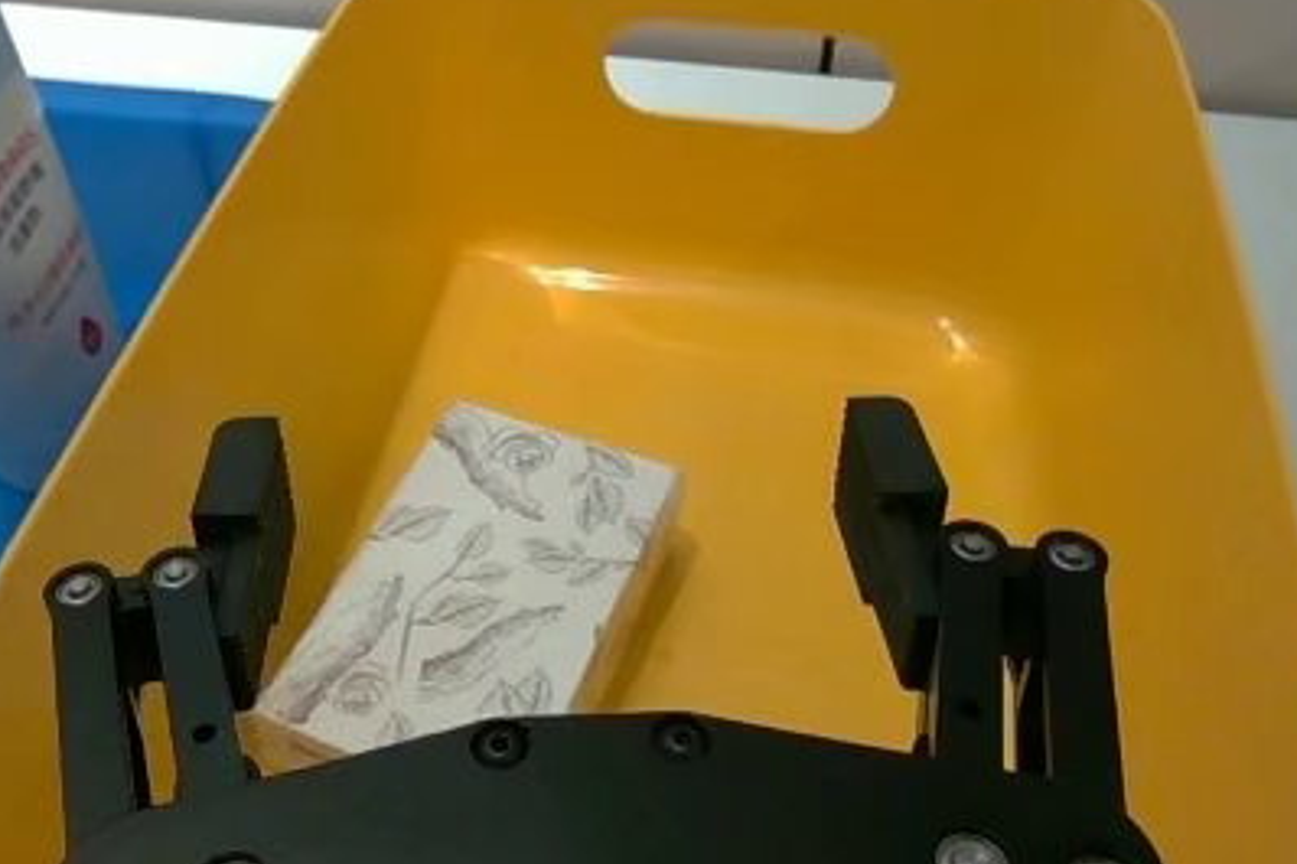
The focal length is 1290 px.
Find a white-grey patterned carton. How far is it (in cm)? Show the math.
Pixel: (490, 591)
Edge pixels: (364, 547), (596, 697)
Apparent size = sqrt((596 - 364)^2 + (697 - 547)^2) = 276 px
Actual size ≈ 6.4 cm
Distance from the camera = focal length * actual size / apparent size = 1290 * 6.4 / 276 = 29.9 cm
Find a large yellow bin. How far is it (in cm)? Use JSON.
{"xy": [454, 220], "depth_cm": 39.9}
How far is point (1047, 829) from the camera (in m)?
0.109
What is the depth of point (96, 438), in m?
0.223
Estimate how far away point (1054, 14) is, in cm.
30.7
